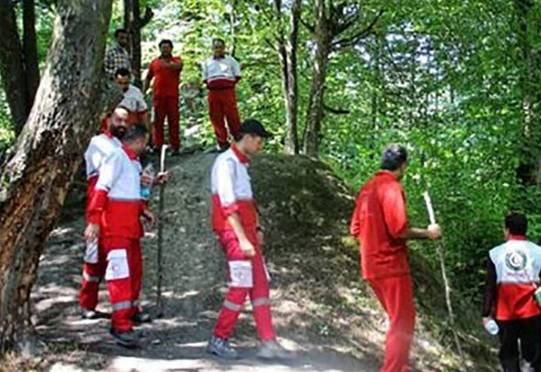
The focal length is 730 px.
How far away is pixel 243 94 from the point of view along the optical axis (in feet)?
67.3

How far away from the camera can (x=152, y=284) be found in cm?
882

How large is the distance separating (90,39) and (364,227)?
9.31ft

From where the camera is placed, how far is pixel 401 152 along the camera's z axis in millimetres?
6389

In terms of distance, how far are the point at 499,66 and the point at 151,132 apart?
6617 millimetres

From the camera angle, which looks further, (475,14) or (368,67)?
(368,67)

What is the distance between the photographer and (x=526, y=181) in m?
16.0

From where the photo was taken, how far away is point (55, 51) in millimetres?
6185

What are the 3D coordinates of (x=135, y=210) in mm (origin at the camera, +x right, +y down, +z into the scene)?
(-1232, 220, 6787)

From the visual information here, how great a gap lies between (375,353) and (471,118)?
6891 millimetres

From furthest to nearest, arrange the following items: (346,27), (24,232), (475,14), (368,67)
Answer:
(368,67)
(346,27)
(475,14)
(24,232)

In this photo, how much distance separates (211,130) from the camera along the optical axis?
18.4 meters

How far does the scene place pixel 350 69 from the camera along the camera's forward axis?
19206 mm

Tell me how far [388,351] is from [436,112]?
11.5 meters

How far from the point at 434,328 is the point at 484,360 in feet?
2.74

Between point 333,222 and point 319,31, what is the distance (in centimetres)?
514

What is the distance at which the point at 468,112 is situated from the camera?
45.8 ft

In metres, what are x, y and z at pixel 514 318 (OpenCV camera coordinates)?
(2.33, 1.26, 7.00)

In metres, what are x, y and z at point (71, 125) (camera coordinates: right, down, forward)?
(-1.67, -0.51, 6.20)

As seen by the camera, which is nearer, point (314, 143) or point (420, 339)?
point (420, 339)

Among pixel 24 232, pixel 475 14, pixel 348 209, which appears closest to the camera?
pixel 24 232

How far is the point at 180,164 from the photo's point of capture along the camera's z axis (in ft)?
38.6

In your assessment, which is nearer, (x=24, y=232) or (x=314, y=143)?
(x=24, y=232)
